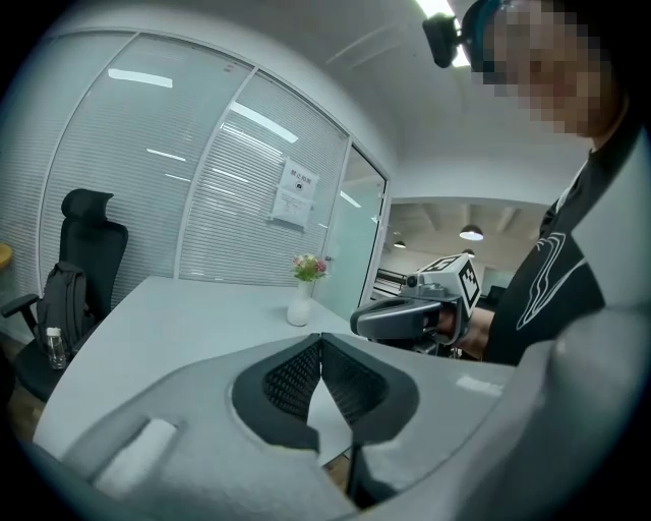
**Question:** Distance of the spot at column 373, row 143 from the lens? I need it in m. Tell me briefly.
**Answer:** Approximately 1.71 metres.

**Question:** how far away is the spot at column 213, row 254 from the camera in this shot
I need it in m. Tell me briefly.
**Answer:** Roughly 0.85 metres.

**Question:** Please identify which of the spot at column 401, row 127 and the spot at column 230, row 335 is nearest the camera. Answer in a sentence.
**Answer:** The spot at column 230, row 335 sits closer.

